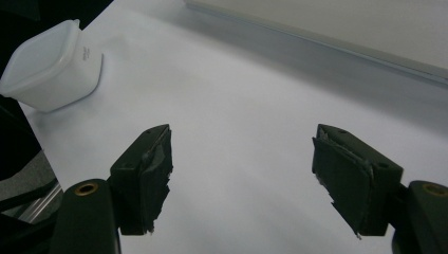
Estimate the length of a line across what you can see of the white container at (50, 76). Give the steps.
Physical span: about 11.7 cm
Edge pixels: (32, 38), (66, 104)
Apparent span = sqrt((66 - 32)^2 + (104 - 38)^2) = 74 px
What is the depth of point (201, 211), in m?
0.210
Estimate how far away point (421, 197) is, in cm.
6.1
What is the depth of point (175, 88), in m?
0.292
